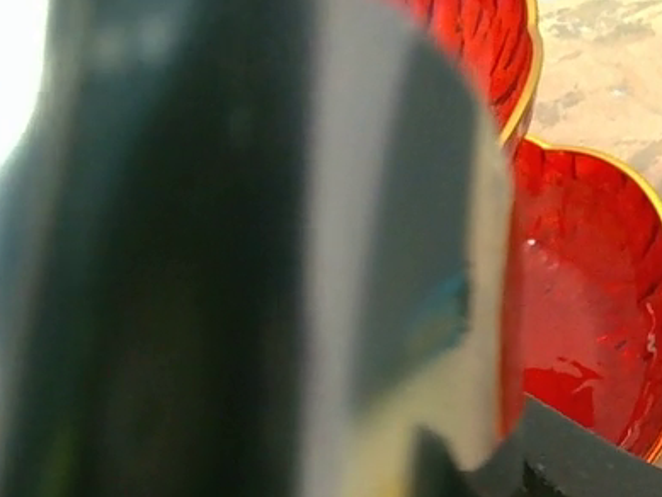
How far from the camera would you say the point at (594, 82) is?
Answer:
40 cm
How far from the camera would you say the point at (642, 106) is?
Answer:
37 cm
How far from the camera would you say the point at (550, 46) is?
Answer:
44 cm
